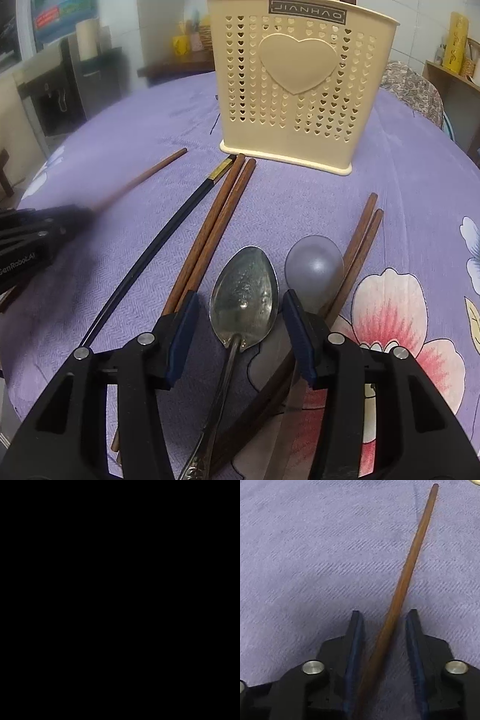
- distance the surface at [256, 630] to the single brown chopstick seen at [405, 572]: 8.6cm
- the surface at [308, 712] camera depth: 7.0cm
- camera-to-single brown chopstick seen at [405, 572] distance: 14.4cm
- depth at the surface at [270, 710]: 6.9cm
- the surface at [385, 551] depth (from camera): 15.0cm
